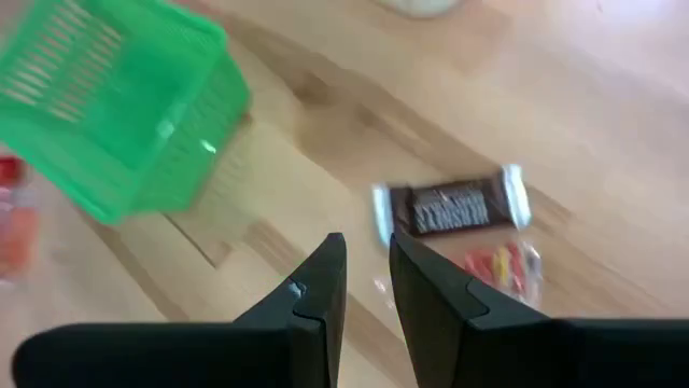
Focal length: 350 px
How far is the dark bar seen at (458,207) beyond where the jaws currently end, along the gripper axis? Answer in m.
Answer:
Approx. 0.066 metres.
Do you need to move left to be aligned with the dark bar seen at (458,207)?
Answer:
No.
